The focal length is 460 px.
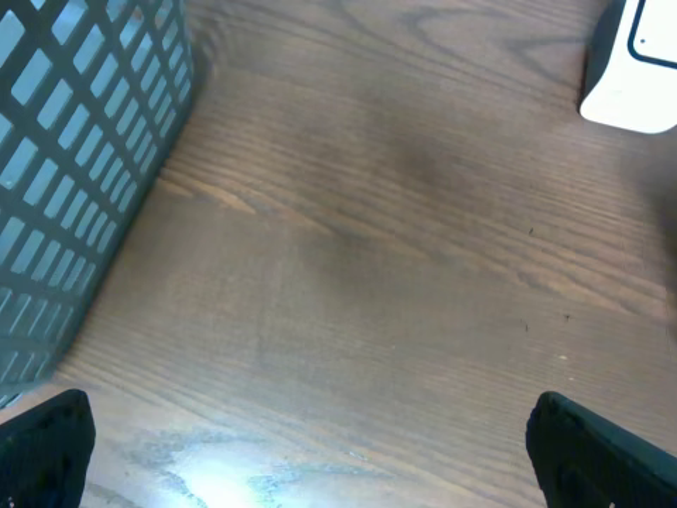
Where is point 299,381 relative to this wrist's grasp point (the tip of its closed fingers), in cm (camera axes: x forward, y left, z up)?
(28.7, 2.5, -7.3)

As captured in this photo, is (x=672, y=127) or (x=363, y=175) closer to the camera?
(x=363, y=175)

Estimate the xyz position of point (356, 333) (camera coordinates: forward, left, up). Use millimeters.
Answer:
(396, -14, -68)

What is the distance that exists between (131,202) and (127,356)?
0.428ft

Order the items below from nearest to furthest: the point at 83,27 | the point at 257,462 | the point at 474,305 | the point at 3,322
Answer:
the point at 83,27, the point at 3,322, the point at 257,462, the point at 474,305

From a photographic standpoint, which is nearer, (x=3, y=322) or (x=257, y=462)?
(x=3, y=322)

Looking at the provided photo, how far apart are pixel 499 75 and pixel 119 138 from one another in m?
0.372

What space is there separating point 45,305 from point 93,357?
0.096m

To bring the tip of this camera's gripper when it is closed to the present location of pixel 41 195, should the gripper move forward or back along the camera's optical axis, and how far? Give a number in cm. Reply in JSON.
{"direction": "forward", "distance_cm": 14.8}

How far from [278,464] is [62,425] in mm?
310

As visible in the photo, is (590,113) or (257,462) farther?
(590,113)

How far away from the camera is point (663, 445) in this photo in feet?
1.282

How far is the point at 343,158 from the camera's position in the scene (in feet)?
1.438

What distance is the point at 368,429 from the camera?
376mm

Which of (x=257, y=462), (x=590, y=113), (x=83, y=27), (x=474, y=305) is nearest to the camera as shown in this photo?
(x=83, y=27)

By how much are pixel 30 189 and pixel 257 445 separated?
9.93 inches

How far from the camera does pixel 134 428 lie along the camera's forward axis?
0.363 m

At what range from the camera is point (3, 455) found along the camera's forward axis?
68 millimetres

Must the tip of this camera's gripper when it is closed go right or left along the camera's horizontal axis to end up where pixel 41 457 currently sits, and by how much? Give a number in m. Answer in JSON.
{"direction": "left", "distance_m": 0.046}

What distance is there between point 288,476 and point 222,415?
0.235 feet

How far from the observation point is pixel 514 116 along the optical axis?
46.3 centimetres

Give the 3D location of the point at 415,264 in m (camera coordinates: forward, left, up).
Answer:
(0.416, -0.068, -0.009)

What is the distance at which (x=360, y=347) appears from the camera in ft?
1.289

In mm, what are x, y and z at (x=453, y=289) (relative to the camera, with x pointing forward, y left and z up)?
(412, -101, -32)

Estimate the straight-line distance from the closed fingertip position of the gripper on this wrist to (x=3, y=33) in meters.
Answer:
0.196

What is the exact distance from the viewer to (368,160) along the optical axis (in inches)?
17.30

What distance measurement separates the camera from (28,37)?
0.622 feet
